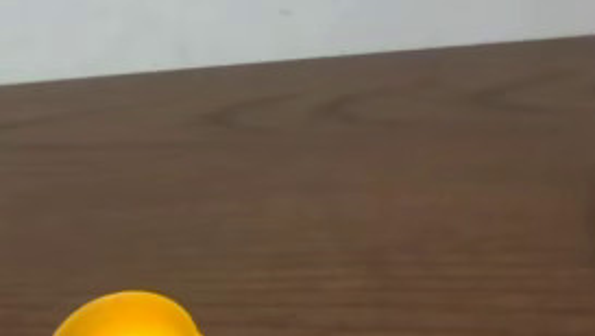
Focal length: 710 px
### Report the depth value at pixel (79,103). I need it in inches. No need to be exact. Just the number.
22

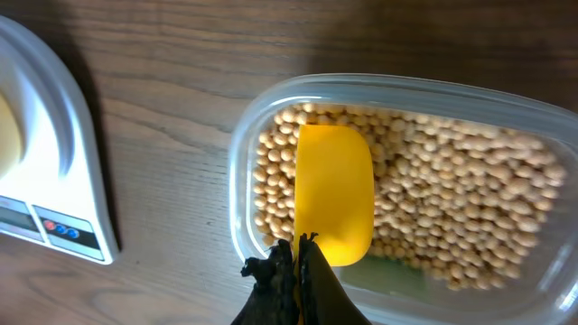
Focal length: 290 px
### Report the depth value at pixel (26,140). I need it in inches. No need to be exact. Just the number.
8

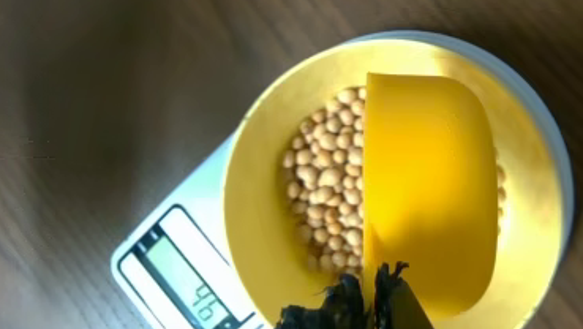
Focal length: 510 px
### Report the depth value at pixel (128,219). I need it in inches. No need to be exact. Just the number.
12

